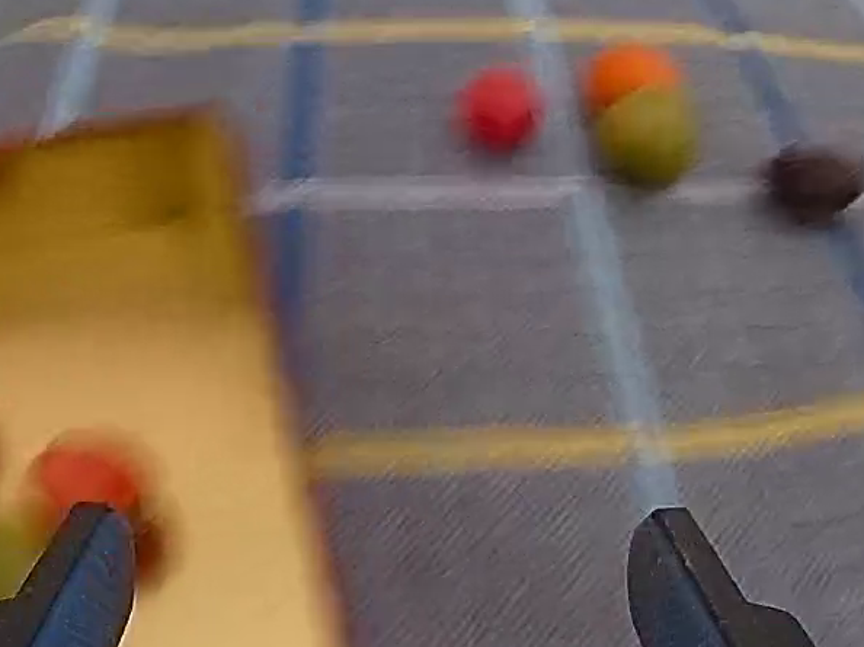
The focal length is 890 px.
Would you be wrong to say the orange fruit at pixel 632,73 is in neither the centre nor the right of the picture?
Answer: yes
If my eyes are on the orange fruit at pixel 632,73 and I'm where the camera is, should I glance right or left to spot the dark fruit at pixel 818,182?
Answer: right
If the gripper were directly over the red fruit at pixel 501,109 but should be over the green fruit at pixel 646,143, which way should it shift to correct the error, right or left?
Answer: right
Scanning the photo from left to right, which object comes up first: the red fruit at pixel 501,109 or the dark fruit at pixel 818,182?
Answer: the red fruit
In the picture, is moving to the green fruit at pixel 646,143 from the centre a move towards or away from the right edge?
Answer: towards
